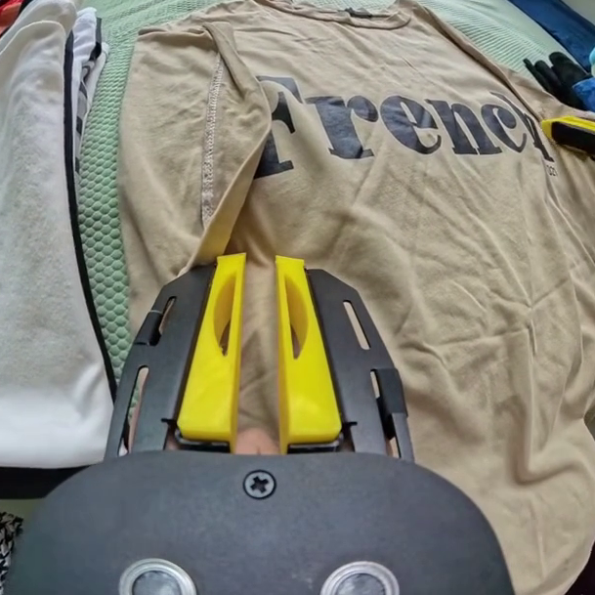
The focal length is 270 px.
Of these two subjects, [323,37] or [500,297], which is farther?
[323,37]

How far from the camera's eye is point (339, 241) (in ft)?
0.561

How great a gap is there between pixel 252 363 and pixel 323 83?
237 millimetres

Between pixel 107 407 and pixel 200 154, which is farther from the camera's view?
pixel 200 154

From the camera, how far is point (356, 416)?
0.230ft

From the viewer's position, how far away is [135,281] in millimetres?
146

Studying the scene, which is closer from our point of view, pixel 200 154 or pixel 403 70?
pixel 200 154

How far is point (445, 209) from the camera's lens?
0.192m

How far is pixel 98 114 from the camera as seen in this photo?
163 mm

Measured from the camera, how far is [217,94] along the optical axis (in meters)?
0.174

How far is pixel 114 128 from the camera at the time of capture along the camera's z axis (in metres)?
0.162

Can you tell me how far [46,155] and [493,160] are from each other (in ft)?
1.160

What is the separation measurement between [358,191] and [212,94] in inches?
5.52

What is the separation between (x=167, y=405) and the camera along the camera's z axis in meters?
0.065

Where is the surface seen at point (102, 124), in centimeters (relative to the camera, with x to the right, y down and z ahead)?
(-16.2, -14.4, 16.2)

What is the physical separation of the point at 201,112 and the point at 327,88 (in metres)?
0.113

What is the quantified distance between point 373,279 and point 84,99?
0.863 feet

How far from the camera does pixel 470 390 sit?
0.534 ft

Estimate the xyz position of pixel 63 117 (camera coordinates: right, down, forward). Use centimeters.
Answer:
(-13.4, -10.3, 9.7)

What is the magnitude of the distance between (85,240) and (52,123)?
0.263 ft

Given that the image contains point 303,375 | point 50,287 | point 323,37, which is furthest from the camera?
point 323,37

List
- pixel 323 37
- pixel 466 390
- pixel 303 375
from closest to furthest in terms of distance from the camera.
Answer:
pixel 303 375 → pixel 466 390 → pixel 323 37

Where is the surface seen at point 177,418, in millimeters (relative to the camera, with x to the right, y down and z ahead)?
(-31, 32, 64)
